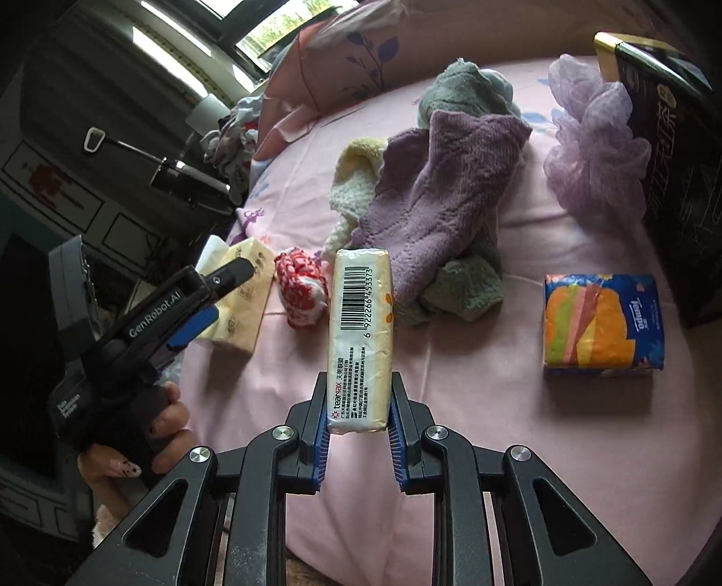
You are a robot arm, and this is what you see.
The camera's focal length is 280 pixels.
pixel column 391, row 382 depth (from camera) - 11 cm
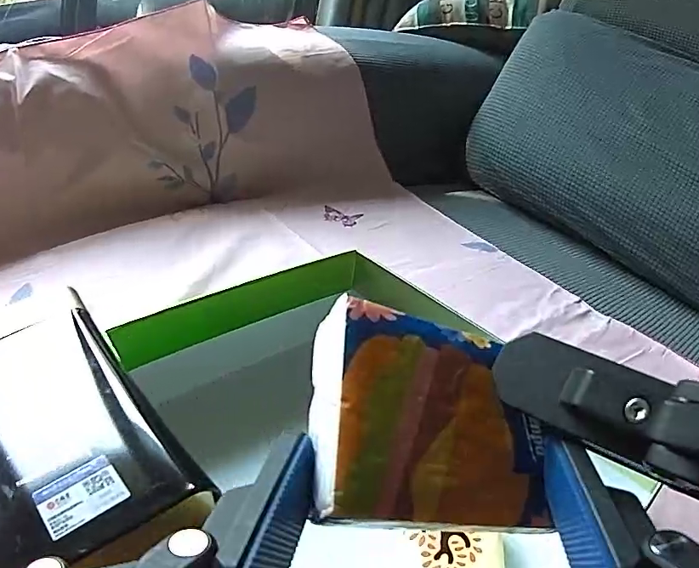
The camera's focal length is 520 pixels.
pixel column 501, row 559 depth (from camera) - 22 cm
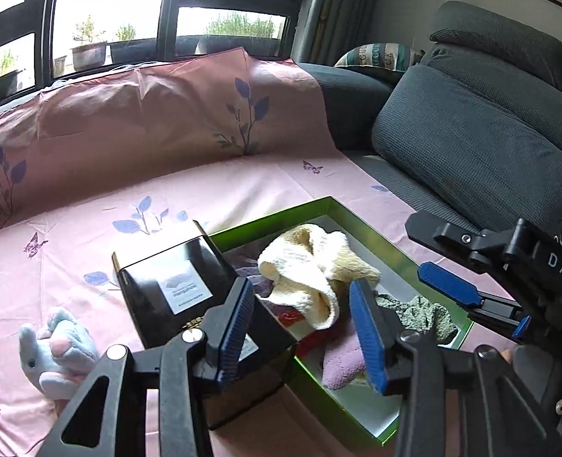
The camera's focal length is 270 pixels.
pixel column 277, row 51 depth (from camera) - 125 cm
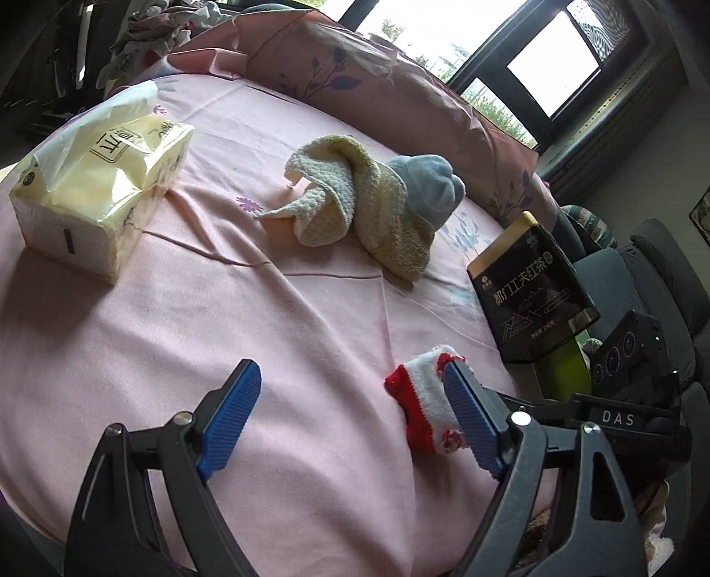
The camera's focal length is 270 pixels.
pixel column 492, row 105 depth (from camera) - 106 cm
